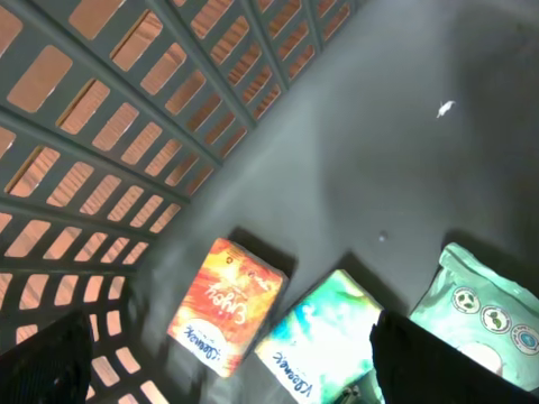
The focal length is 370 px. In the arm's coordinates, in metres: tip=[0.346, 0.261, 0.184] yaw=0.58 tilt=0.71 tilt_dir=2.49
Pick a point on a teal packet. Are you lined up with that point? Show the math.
Teal packet: at (477, 310)
Spot straight below the gripper: (293, 299)
Offset right in the image ≈ 0.099 m
Offset up in the image ≈ -0.002 m
Image right, in the arm's axes = (cos(yaw), sin(yaw)) = (cos(0.58), sin(0.58)) = (0.836, 0.548)
Image up, in the arm's axes = (-sin(yaw), cos(yaw)) = (-0.548, 0.836)
Move = offset right × image right + offset up × image up = 0.099 × (0.836, 0.548) + (-0.002) × (-0.548, 0.836) = (0.084, 0.053) m
New position = tip + move = (0.346, 0.261) + (0.084, 0.053) = (0.430, 0.314) m
Length of the move = √(0.084² + 0.053²) = 0.099 m
Lined up (within 0.02 m)? 0.099 ≥ 0.02, so no
